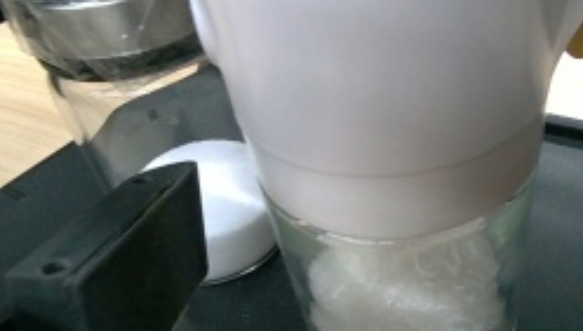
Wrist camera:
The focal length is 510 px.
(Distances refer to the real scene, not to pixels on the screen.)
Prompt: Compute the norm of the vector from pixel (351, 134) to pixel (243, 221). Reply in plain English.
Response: My estimate is 4.3 inches.

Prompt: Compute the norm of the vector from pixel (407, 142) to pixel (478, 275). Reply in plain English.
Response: My estimate is 1.7 inches.

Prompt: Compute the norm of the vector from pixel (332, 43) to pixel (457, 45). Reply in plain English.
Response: My estimate is 0.6 inches.

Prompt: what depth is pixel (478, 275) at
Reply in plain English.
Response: It's roughly 3.9 inches from the lens.

